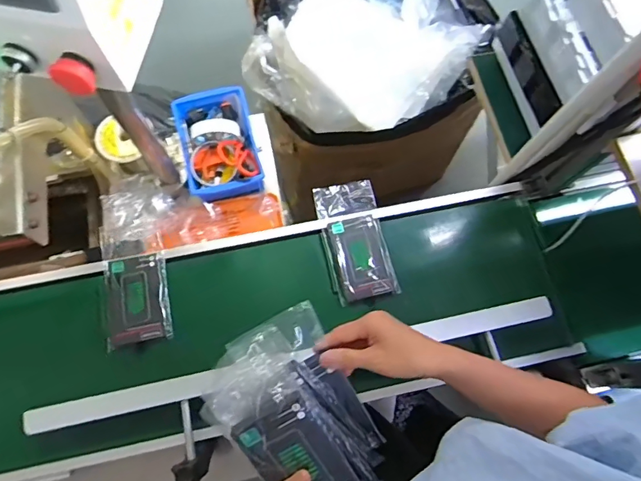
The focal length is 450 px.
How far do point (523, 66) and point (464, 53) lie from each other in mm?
282

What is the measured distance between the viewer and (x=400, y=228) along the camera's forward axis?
3.527 feet

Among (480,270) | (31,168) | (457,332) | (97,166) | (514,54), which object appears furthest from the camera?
(480,270)

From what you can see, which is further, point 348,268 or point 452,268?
point 452,268

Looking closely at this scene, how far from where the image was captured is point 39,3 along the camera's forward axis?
35.5 cm

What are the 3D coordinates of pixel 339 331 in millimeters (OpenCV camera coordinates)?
(21, 100, 490)

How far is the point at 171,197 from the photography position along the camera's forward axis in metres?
0.823

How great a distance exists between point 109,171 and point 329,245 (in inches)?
17.01

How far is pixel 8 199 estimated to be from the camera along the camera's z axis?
0.543m

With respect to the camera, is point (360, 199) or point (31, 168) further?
point (360, 199)

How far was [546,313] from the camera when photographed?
25.91 inches

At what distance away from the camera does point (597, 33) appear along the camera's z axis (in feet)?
2.205

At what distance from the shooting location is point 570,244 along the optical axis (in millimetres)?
782

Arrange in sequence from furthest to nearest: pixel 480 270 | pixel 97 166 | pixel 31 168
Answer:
pixel 480 270, pixel 97 166, pixel 31 168

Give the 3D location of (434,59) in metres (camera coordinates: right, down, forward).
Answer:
(0.279, -0.443, 1.098)

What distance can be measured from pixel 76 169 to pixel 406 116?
0.726 m

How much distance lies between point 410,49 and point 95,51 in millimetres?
891

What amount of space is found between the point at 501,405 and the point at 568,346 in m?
0.325

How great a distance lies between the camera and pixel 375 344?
471mm

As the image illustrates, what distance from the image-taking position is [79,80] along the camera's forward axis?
1.365ft

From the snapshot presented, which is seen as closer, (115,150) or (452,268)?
(115,150)

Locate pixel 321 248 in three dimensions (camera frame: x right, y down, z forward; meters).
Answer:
(0.002, 0.013, 0.726)

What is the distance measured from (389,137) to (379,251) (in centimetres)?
42.9
